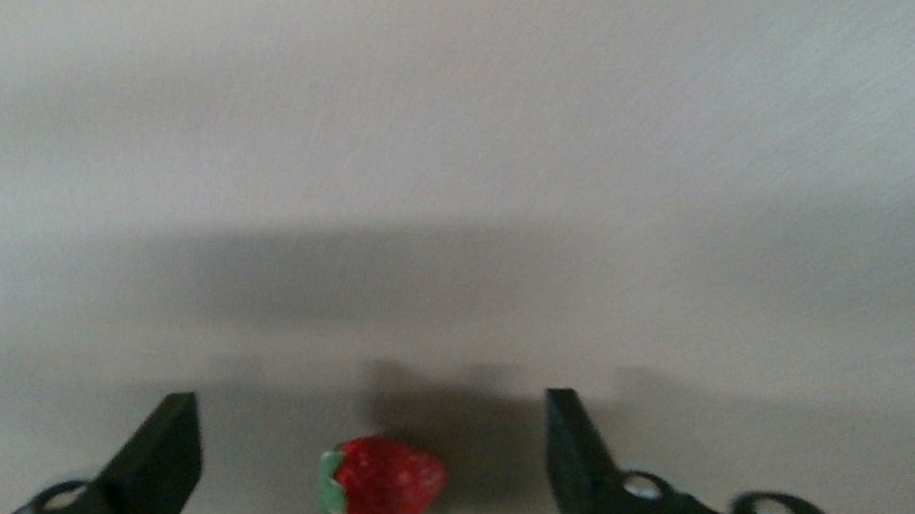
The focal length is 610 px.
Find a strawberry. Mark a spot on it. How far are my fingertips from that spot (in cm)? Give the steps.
Where the fingertips would meet: pixel (373, 402), depth ~ 16.4 cm
Strawberry: pixel (378, 494), depth ~ 17.0 cm
Forward = object depth - fingertip depth = 17.0 - 16.4 = 0.6 cm
Right of the fingertips ~ 0.1 cm
Down from the fingertips ~ 2.8 cm
Straight-line distance = sqrt(forward**2 + right**2 + down**2) = sqrt(0.6**2 + 0.1**2 + 2.8**2) = 2.9 cm
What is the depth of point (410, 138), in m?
0.19
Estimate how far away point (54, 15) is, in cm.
23.4
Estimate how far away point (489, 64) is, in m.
0.18
